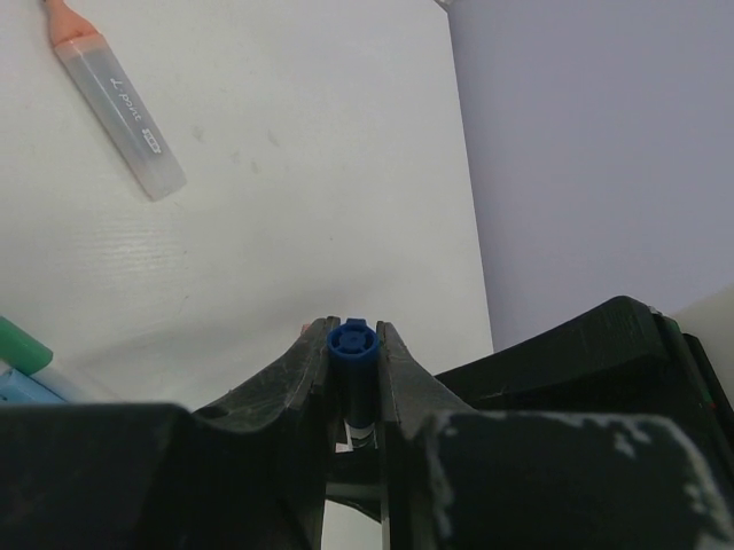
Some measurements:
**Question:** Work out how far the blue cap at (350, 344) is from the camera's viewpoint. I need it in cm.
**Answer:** around 11.0cm

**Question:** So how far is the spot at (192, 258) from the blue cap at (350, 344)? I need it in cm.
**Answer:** around 18.0cm

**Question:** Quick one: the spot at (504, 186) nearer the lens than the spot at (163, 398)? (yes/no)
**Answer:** no

